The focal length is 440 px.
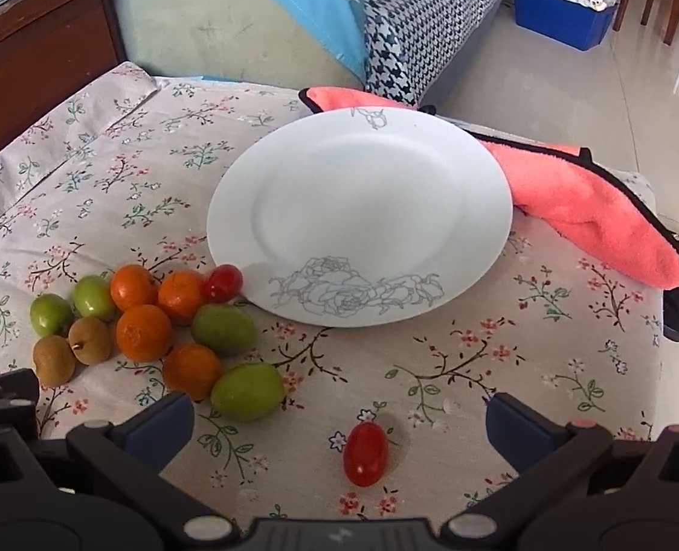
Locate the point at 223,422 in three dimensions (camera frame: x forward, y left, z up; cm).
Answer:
(22.1, 6.0, -7.6)

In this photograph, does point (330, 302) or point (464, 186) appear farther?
point (464, 186)

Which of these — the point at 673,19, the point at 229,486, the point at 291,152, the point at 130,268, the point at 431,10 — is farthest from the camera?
the point at 673,19

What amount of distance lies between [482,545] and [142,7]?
607mm

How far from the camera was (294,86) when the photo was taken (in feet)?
1.538

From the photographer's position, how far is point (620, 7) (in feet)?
5.103

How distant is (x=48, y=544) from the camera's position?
4.3 cm

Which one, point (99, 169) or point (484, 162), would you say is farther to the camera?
point (99, 169)

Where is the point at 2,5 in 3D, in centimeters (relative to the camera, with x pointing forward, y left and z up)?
(32.6, 37.5, 30.7)

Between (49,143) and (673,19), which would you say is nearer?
(49,143)

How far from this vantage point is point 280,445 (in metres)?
0.214

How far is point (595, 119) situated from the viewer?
1.053 metres

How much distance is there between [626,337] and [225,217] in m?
0.285

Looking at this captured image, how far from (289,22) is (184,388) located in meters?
0.376

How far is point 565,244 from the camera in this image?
0.300 m

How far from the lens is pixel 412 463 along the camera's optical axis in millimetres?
206

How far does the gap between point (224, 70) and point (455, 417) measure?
0.461 metres

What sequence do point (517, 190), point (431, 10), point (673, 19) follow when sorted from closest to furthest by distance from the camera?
1. point (517, 190)
2. point (431, 10)
3. point (673, 19)

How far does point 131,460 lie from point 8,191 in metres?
0.433

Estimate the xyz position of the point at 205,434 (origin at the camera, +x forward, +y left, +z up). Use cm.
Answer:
(21.6, 7.0, -8.2)

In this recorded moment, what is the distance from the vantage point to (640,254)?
259 mm

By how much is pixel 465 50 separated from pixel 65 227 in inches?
47.76

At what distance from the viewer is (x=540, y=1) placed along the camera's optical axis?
1.376 metres
